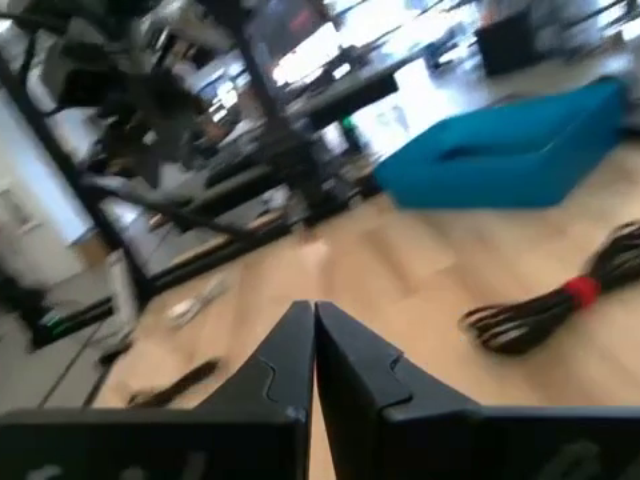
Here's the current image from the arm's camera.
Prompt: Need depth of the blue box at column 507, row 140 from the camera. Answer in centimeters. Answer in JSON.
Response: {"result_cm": 65.0}

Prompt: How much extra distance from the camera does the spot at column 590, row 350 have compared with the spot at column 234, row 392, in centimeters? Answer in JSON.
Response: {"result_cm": 24.1}

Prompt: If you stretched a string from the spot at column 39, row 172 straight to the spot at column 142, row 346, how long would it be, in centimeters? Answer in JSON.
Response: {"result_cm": 420.0}

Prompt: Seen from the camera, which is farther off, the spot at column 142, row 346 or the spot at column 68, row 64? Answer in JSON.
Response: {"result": "spot at column 142, row 346"}

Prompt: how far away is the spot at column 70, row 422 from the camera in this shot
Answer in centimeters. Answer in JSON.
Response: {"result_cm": 3.3}

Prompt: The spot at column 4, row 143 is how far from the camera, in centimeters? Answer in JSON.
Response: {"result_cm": 376.8}

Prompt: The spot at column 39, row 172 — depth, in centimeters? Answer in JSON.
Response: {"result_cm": 390.8}

